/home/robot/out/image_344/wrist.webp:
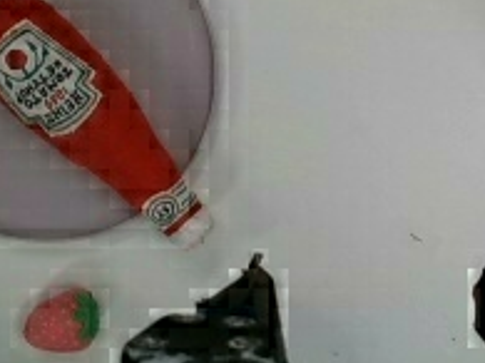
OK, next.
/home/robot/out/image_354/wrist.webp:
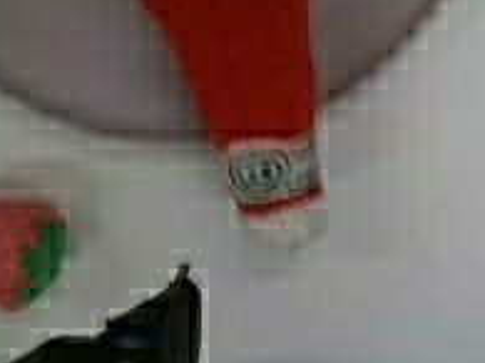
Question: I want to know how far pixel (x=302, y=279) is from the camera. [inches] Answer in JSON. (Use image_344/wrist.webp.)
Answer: {"estimate_in": 21.6}

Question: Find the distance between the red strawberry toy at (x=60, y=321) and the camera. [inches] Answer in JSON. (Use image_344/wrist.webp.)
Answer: {"estimate_in": 20.7}

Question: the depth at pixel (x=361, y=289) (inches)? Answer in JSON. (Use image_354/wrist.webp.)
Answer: {"estimate_in": 11.2}

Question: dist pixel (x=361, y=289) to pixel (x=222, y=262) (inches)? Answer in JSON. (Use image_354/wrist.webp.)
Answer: {"estimate_in": 2.1}

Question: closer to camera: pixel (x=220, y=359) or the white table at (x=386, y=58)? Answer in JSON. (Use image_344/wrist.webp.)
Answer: {"estimate": "pixel (x=220, y=359)"}

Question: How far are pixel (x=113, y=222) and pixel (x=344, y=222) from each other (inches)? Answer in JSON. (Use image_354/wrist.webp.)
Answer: {"estimate_in": 3.4}

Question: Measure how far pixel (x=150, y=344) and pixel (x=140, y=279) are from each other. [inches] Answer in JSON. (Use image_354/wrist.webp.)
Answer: {"estimate_in": 6.6}

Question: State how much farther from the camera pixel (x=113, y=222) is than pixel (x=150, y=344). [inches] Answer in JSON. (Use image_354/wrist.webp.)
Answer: {"estimate_in": 6.5}

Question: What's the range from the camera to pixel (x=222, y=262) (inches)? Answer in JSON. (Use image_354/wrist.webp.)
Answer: {"estimate_in": 11.3}

